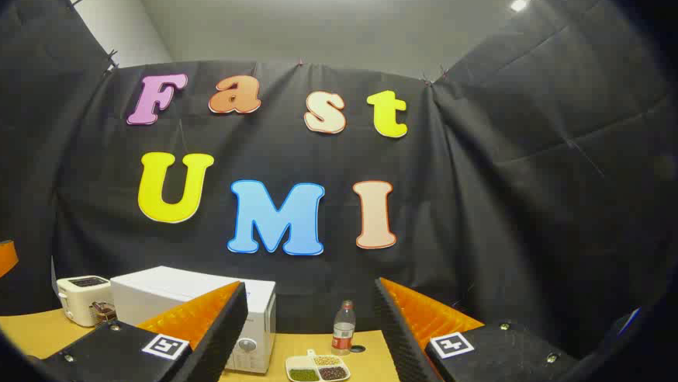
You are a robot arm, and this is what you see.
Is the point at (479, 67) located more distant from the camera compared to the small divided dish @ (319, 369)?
Yes.

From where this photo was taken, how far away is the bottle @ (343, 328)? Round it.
Around 61 centimeters.

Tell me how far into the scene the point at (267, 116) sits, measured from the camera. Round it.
Around 96 centimeters.

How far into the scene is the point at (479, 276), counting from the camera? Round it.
Around 77 centimeters.

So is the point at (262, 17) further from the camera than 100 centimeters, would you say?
Yes.

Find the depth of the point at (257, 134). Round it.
Around 93 centimeters.

